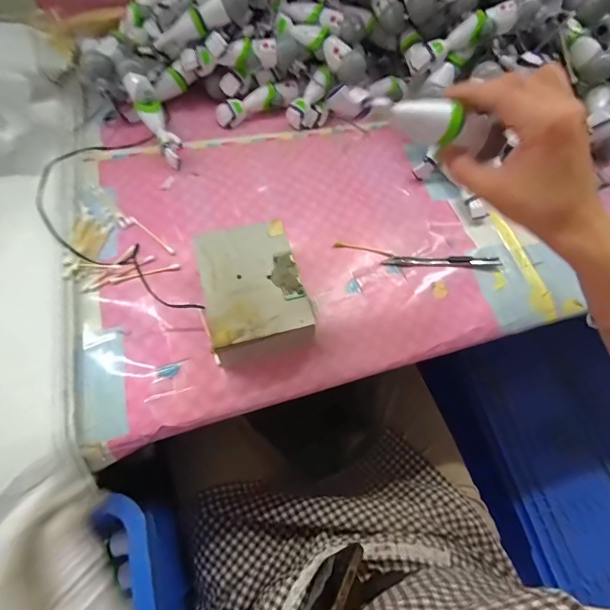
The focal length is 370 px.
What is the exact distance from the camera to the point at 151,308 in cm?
38.2

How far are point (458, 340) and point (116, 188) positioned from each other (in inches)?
17.19

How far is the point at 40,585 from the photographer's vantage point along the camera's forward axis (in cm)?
19.6

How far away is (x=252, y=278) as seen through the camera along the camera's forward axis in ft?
1.14

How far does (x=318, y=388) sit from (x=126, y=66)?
459 mm

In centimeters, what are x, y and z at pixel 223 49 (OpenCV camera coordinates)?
(-10.5, -32.7, 47.3)

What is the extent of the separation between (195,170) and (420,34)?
14.31 inches

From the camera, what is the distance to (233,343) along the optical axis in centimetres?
31.8

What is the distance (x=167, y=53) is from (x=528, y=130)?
1.567 feet

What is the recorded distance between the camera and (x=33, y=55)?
45.6 cm

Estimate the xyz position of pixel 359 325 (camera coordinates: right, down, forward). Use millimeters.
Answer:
(57, 22, 387)

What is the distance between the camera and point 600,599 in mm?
625

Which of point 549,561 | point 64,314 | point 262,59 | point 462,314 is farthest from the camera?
point 549,561

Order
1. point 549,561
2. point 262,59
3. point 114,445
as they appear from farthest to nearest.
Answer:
point 549,561
point 262,59
point 114,445

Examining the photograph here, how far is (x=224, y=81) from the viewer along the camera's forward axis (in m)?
0.50

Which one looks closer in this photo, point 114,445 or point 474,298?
point 114,445

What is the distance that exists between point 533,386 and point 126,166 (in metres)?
0.85

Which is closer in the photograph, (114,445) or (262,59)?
(114,445)

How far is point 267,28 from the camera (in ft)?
1.62

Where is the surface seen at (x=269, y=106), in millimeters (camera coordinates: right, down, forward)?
(-50, -281, 520)

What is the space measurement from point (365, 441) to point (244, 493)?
0.29m

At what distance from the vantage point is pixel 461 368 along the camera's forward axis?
783 millimetres

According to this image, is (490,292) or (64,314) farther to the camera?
(490,292)
